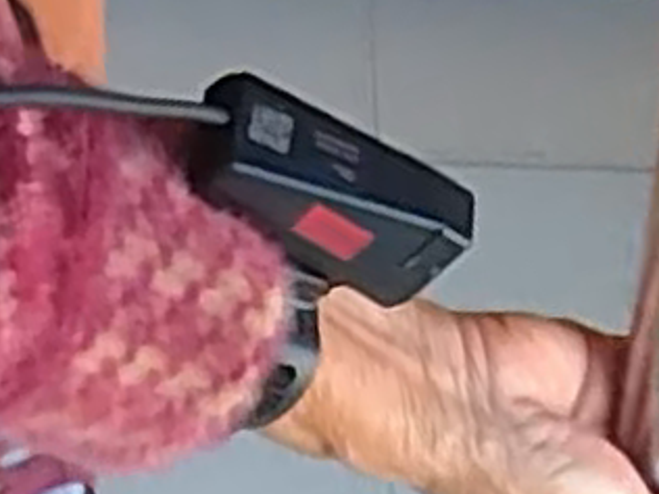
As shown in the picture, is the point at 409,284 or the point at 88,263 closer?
the point at 88,263

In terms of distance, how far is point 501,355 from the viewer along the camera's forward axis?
17.33 inches

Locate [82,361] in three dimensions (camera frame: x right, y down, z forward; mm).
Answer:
(-56, 26, 334)

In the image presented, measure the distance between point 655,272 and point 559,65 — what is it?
929mm

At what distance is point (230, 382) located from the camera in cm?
35.4

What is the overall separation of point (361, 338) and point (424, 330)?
0.03 metres

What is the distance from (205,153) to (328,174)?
0.03 m

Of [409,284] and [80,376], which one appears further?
[409,284]

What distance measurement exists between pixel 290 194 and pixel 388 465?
0.333 ft

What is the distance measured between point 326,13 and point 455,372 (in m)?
0.95

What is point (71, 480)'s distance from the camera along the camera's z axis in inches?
42.13

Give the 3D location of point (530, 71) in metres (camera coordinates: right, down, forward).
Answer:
(0.174, -0.154, 1.350)

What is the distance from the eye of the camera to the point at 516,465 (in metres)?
0.43

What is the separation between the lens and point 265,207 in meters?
0.35

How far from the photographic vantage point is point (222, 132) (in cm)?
35.1

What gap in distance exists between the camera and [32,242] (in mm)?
314

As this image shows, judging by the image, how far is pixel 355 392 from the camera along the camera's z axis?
0.40 m

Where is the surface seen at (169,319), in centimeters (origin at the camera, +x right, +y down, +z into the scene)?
(-3.7, 1.7, 34.2)

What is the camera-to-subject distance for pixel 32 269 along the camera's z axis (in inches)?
12.44

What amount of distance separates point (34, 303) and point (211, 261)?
0.05 m
